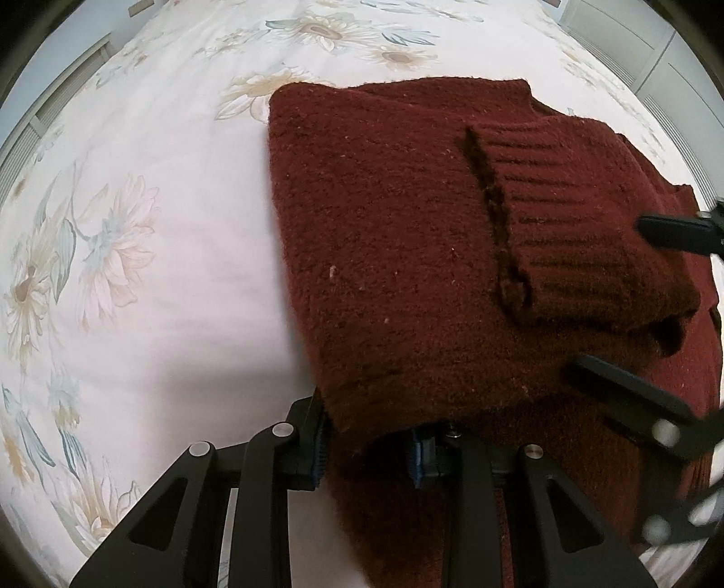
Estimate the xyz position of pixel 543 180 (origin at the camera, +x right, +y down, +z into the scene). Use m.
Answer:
(0.083, -0.058, 0.101)

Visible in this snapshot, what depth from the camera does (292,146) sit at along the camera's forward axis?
10.4cm

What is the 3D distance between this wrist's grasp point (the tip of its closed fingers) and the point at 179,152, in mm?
188

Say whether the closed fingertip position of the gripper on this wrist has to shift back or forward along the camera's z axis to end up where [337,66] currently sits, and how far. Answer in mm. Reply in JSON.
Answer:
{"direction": "forward", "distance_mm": 41}

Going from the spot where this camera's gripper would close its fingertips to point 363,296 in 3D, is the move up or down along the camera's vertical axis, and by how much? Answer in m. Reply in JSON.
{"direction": "up", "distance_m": 0.037}

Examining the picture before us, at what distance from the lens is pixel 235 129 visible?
0.473 feet

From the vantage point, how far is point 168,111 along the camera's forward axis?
6.02 inches

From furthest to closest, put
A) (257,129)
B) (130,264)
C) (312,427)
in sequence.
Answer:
(257,129), (130,264), (312,427)

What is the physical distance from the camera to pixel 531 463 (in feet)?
0.186

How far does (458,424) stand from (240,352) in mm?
92

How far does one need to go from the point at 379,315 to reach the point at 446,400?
33 mm

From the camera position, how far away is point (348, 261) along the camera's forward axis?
9.2 cm

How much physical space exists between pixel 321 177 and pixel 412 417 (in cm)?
9.2

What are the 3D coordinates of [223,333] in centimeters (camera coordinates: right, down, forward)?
(-6.4, 1.3, 11.4)

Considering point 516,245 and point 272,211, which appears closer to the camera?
point 516,245

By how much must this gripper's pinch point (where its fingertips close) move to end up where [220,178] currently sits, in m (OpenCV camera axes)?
(-0.083, -0.108, 0.003)

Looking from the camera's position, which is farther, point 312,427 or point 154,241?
point 154,241

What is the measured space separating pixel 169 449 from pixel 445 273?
14.7 cm

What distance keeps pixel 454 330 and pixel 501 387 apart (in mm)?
25

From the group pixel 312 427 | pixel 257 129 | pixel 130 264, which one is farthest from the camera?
pixel 257 129

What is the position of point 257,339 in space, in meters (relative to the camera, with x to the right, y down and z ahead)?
(-0.047, 0.015, 0.114)

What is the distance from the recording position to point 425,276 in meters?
0.093

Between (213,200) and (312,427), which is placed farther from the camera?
(213,200)

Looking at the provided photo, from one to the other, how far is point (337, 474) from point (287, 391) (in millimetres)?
40

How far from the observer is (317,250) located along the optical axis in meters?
0.093

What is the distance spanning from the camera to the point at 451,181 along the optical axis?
0.350ft

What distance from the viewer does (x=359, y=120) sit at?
112mm
